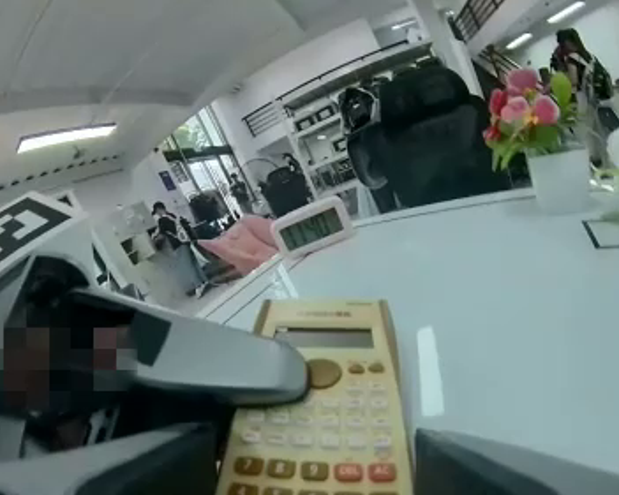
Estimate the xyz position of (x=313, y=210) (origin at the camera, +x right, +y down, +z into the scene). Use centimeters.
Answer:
(0.6, -6.3, 45.9)

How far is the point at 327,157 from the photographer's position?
3.346 meters

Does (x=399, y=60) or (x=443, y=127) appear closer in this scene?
(x=443, y=127)

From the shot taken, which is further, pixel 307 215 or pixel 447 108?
pixel 447 108

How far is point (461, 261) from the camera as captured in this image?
23.9 cm

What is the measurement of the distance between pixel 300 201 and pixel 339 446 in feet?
9.974

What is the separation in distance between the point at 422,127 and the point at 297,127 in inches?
104.06

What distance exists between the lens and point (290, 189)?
9.959 feet

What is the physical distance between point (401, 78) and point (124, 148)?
15.033 feet

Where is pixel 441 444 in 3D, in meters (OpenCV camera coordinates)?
(0.040, 0.057, 0.060)

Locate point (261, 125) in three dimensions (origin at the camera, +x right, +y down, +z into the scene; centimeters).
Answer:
(-86.5, -224.8, 482.0)

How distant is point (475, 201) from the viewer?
379 millimetres

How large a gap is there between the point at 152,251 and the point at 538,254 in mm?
4786

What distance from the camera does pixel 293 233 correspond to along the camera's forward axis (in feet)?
1.550

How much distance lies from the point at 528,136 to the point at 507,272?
0.147 meters

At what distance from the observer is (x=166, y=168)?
466.3cm

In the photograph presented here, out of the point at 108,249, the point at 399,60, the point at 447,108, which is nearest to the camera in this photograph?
the point at 447,108

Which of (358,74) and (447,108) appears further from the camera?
(358,74)

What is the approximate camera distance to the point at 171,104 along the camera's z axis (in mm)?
3268

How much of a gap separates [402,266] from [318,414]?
22.4cm

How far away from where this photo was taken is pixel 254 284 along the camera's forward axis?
0.450m

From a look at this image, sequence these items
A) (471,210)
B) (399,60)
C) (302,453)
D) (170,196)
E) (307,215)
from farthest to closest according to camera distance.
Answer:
(170,196) > (399,60) > (307,215) > (471,210) > (302,453)

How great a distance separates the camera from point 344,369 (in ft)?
0.331
